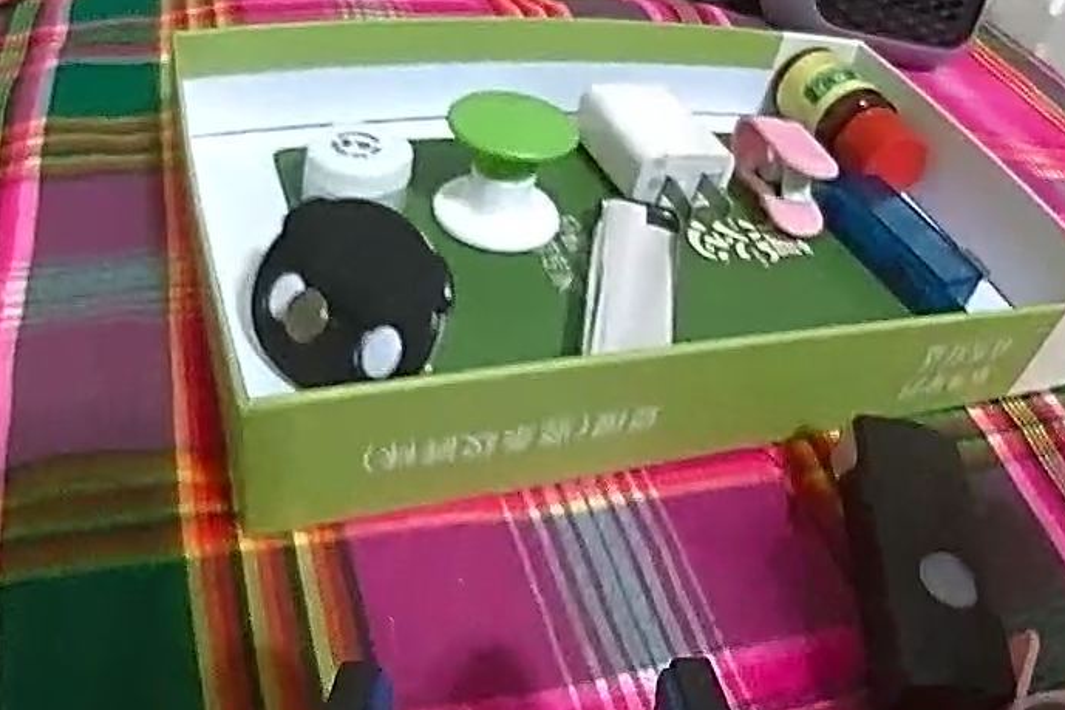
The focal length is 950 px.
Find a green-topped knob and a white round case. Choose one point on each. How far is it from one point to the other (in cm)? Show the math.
Green-topped knob: pixel (504, 150), depth ≈ 21.8 cm
White round case: pixel (357, 161), depth ≈ 22.4 cm
Gap across the image ≈ 3.6 cm
Depth gap = 22.4 - 21.8 = 0.6 cm
Total distance = √(gap across the image² + depth gap²) = √(3.6² + 0.6²) = 3.6 cm
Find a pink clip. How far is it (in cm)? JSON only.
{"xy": [778, 161], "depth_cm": 26.8}
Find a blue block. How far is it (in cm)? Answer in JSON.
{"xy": [906, 243], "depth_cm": 25.3}
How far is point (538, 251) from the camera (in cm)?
24.2
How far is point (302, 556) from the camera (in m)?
0.170
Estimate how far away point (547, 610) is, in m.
0.172
